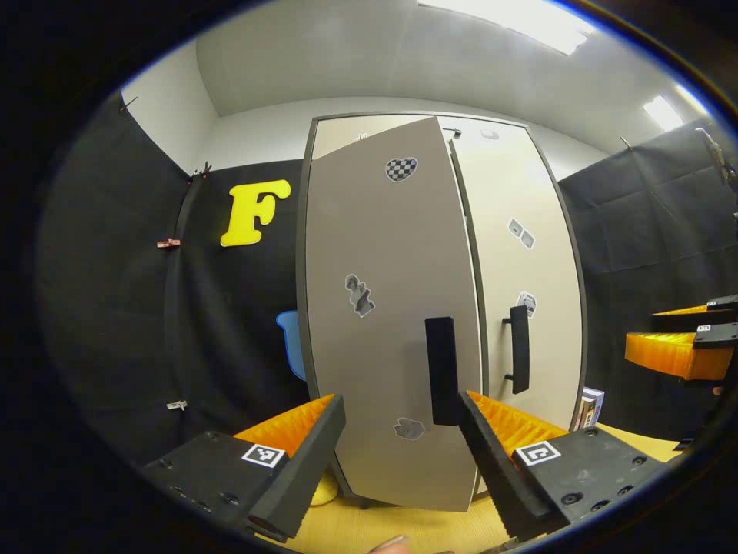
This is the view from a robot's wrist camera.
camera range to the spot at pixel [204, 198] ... 0.851 meters
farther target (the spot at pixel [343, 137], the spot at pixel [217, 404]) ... the spot at pixel [217, 404]
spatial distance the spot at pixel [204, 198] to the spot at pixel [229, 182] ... 0.139 meters
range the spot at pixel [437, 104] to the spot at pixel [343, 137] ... 1.227 meters
